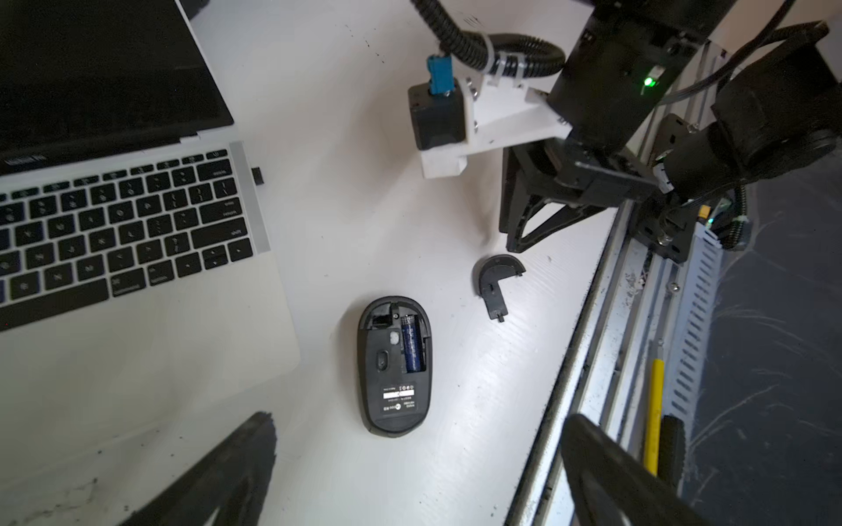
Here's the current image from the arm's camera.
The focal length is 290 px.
To measure how far the laptop is from the gripper, holding the tape's zero end at the laptop, which way would the tape run as seen from the camera, right or left?
Answer: right
Were the laptop moved across to the gripper's other side, would it appear left of the gripper in the image?
Answer: no
